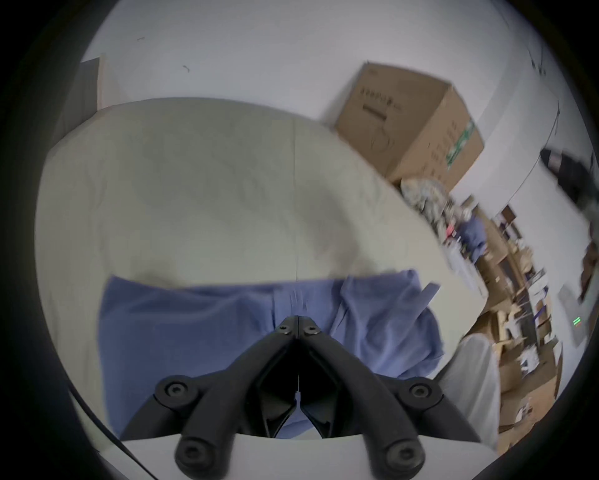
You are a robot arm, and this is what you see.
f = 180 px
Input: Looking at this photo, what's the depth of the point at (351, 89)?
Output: 77.1 cm
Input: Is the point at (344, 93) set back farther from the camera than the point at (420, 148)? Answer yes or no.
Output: Yes
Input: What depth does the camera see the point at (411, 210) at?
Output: 55.3 cm
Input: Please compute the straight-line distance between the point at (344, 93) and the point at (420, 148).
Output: 63.2 cm
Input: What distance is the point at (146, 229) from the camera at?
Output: 17.7 cm
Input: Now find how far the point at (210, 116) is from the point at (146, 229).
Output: 51.4 cm
